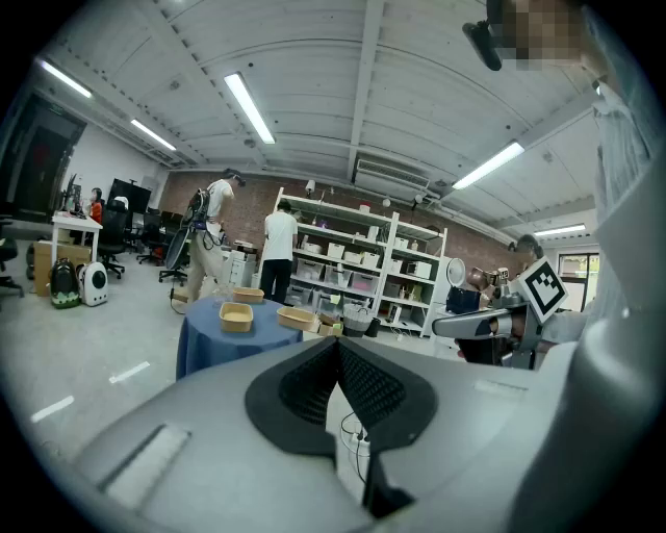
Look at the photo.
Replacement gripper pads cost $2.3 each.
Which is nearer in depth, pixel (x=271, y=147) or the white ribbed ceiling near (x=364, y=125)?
The white ribbed ceiling near (x=364, y=125)
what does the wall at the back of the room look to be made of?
It looks like it's made of brick.
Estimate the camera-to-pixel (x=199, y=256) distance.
4.2 feet
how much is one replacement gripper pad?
$2.3 each
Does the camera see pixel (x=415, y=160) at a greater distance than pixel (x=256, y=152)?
No
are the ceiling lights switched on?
Yes, the long ceiling lights are lit.
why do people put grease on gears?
Grease cuts friction and wear where the gear teeth rub together.
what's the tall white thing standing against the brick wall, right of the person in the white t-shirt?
It's a white shelving unit loaded with bins and other items.
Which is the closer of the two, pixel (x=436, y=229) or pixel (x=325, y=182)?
Pixel (x=436, y=229)
